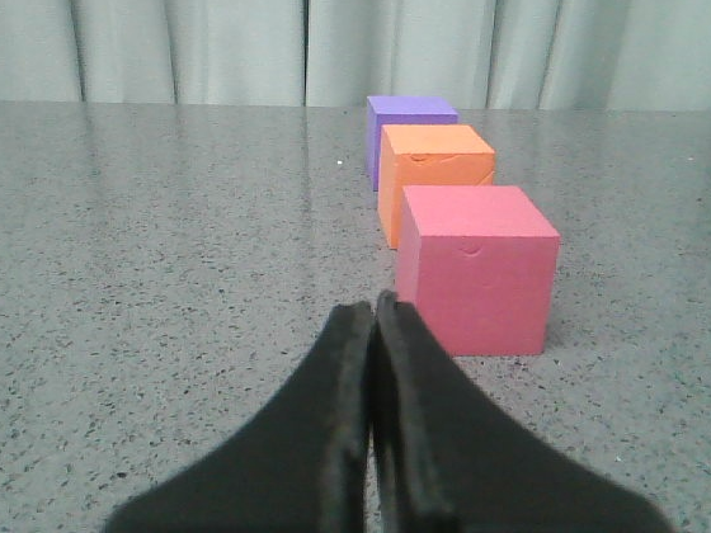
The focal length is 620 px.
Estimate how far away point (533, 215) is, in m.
0.278
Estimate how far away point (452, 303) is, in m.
0.268
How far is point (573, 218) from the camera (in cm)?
43.1
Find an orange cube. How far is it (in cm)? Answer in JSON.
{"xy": [419, 155], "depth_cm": 35.2}
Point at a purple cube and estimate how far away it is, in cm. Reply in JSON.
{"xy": [386, 108], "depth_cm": 45.7}
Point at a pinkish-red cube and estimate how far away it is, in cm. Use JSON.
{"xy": [476, 260], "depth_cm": 26.0}
